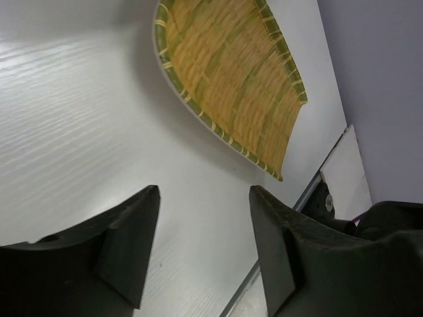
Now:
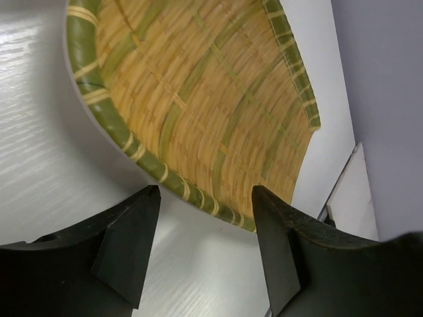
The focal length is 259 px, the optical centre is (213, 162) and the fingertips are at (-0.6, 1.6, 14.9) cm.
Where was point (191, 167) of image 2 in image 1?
[214, 117]
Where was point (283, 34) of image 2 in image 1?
[274, 32]
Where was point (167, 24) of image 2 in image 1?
[197, 28]
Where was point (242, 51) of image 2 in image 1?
[245, 45]
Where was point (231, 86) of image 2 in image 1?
[238, 69]
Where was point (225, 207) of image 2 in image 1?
[237, 142]
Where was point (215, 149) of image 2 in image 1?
[229, 110]
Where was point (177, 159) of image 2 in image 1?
[206, 110]
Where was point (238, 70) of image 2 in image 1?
[243, 58]
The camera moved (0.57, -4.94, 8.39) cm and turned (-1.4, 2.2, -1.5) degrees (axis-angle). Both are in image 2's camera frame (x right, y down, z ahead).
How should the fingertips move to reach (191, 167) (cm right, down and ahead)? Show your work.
In image 1: (214, 117)
Lens distortion: small
Without the rotation = (214, 117) rotated by (1.4, -2.2, 1.5) degrees = (205, 110)
Shift in y = 110 - 167 = -57 px
Pixels from centre = 110 - 162 = -52 px
Depth = (focal length × move down - pixels from centre × move ahead) / shift = (259 × (-4.94) - (-52) × 8.39) / (-57) = (-1279.46 - (-436.28)) / (-57) = -843.18 / (-57) = 14.8 cm
Right of the camera = (x - centre x) × depth / focal length = (191 - 213) × 14.8 / 259 = -1.3 cm
Down from the camera = (y - centre y) × depth / focal length = (167 - 162) × 14.8 / 259 = 0.3 cm
From the fingertips = (right, down, depth) - fingertips = (-1.3, 0.3, 14.8) - (-0.6, 1.6, 14.9) = (-0.7, -1.3, -0.1) cm
Between the fingers? maybe
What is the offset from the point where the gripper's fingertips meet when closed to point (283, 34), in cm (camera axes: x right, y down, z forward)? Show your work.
In image 1: (274, 32)
Lens distortion: small
Without the rotation = (274, 32) rotated by (1.4, -2.2, 1.5) degrees = (268, 27)
Shift in x = 268 - 283 = -15 px
Pixels from centre = 268 - 213 = 55 px
Depth = (focal length × move right - pixels from centre × move ahead) / shift = (259 × 0.57 - 55 × 8.39) / (-15) = (147.63 - 461.45) / (-15) = -313.82 / (-15) = 20.9 cm
Right of the camera = (x - centre x) × depth / focal length = (283 - 213) × 20.9 / 259 = 5.6 cm
Down from the camera = (y - centre y) × depth / focal length = (34 - 162) × 20.9 / 259 = -10.3 cm
From the fingertips = (right, down, depth) - fingertips = (5.6, -10.3, 20.9) - (-0.6, 1.6, 14.9) = (6.2, -11.9, 6.0) cm
Between the fingers? no
